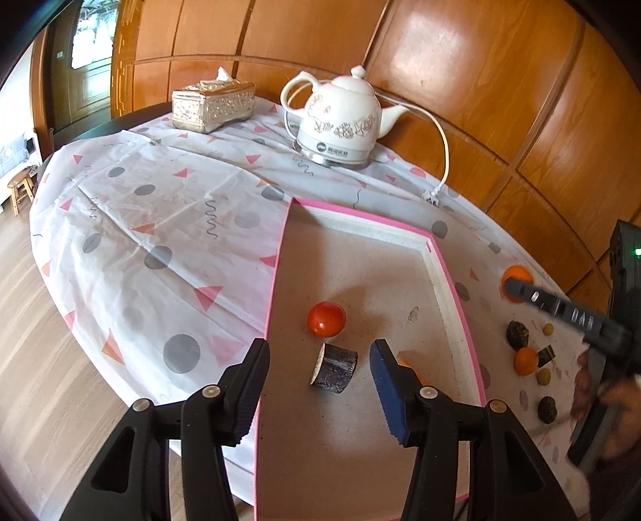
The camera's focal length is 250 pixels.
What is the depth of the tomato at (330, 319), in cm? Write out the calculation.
True span ≈ 3.0 cm
Edge pixels: (307, 319), (345, 319)
Span in pixels = 345 - 307 = 38 px
Distance from the camera = focal length · true span / span in pixels = 250 · 3.0 / 38 = 19.7 cm
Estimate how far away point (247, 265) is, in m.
0.226
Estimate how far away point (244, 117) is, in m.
0.470
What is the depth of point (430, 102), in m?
0.375
